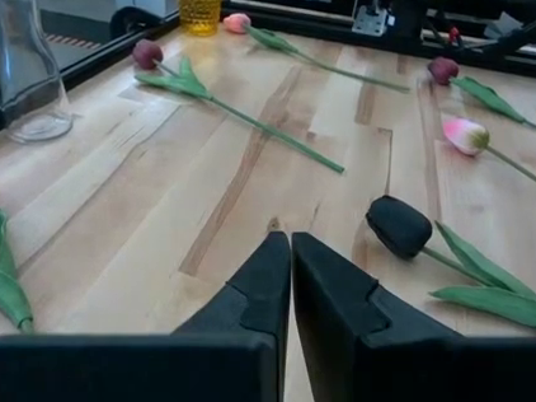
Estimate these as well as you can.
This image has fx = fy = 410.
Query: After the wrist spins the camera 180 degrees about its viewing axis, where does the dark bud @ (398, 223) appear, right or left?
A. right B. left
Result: B
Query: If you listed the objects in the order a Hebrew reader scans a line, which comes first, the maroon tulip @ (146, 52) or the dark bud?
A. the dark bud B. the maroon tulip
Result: A
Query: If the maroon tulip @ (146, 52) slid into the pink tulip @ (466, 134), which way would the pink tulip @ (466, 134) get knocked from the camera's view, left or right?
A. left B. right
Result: B
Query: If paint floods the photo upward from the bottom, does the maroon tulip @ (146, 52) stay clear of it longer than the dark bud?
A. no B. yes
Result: B
